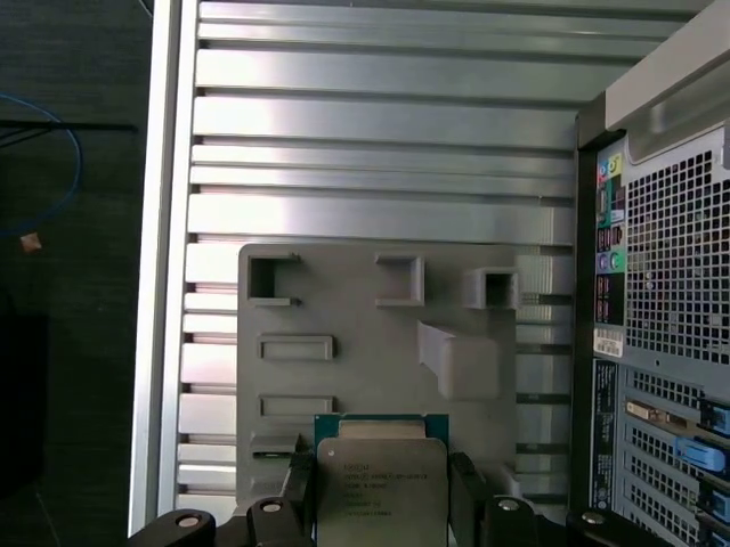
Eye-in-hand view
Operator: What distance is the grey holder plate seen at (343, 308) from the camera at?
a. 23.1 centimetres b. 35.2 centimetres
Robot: b. 35.2 centimetres
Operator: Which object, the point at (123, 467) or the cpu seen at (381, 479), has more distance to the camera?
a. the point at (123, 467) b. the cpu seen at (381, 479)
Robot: a. the point at (123, 467)
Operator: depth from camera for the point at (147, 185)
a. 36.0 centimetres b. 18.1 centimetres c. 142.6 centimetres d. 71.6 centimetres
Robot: a. 36.0 centimetres
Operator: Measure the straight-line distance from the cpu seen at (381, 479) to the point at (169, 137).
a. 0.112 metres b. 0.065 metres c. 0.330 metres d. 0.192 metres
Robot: c. 0.330 metres
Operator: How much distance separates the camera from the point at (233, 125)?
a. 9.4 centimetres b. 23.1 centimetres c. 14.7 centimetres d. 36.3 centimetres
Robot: d. 36.3 centimetres
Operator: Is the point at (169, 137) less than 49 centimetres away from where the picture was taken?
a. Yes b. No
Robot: a. Yes
